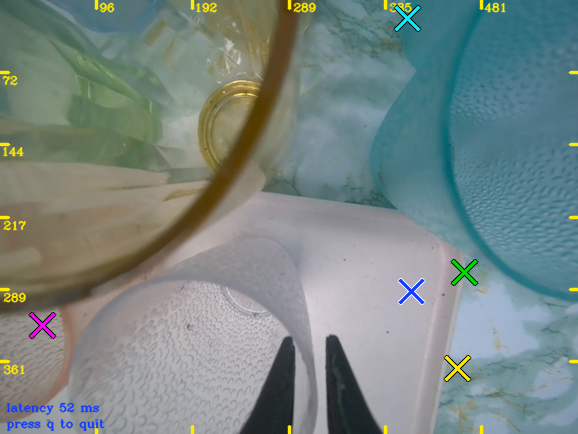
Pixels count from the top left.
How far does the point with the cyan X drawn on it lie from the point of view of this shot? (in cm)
14.4
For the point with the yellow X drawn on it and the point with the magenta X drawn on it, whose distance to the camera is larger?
point with the yellow X drawn on it
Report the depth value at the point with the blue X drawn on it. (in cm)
16.5
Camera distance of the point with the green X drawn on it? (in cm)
15.0
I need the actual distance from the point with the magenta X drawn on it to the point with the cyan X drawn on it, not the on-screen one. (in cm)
23.4
